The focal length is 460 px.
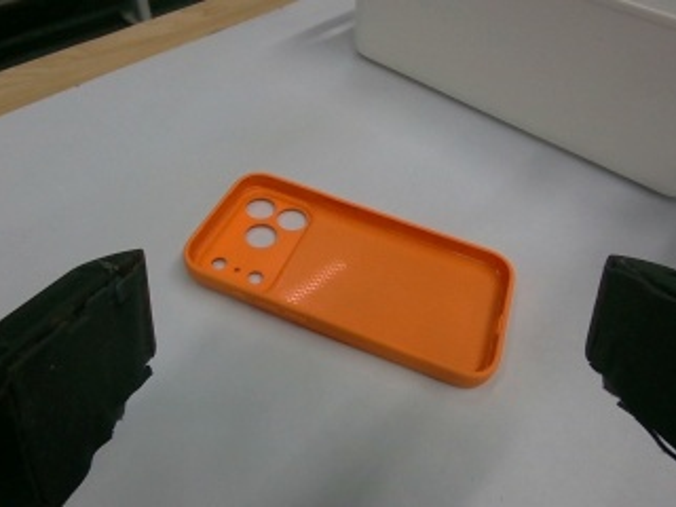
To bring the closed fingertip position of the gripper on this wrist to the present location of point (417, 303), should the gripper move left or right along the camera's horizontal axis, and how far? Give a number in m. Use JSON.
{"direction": "right", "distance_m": 0.031}

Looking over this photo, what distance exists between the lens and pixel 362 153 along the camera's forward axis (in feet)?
0.966

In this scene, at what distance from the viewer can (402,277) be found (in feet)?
0.761

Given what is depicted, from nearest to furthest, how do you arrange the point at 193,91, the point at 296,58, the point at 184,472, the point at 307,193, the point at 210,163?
the point at 184,472
the point at 307,193
the point at 210,163
the point at 193,91
the point at 296,58

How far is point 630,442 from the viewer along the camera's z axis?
7.40 inches

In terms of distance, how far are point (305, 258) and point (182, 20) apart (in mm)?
331

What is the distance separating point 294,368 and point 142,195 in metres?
0.138

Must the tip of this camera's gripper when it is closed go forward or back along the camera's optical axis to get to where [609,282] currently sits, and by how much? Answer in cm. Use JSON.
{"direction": "back", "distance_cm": 3.1}

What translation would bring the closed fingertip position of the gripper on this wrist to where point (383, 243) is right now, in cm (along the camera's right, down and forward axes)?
(1.7, -0.7, 13.4)

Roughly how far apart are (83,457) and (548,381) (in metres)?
0.189

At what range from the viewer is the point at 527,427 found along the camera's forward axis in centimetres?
18.9

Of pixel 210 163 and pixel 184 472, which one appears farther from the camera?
pixel 210 163

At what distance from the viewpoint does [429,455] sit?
17.9 cm

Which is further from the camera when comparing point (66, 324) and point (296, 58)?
point (296, 58)

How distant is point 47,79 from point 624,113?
41.5 cm

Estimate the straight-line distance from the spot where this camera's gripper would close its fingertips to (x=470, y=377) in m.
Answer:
0.105

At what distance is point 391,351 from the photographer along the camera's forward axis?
199 mm

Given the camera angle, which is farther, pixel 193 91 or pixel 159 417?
pixel 193 91

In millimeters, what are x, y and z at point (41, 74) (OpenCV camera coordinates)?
(-242, -145, 366)

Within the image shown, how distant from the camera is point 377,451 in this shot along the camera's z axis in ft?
0.586

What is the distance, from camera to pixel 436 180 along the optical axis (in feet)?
0.926

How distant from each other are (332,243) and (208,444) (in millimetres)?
114

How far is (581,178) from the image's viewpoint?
0.294m

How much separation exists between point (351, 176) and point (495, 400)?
150mm

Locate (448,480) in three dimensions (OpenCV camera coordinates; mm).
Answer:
(42, 86, 174)

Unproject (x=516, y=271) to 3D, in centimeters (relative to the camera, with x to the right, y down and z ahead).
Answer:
(9.3, 0.9, 24.1)

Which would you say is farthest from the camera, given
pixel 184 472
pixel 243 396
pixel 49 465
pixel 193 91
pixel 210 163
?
pixel 193 91
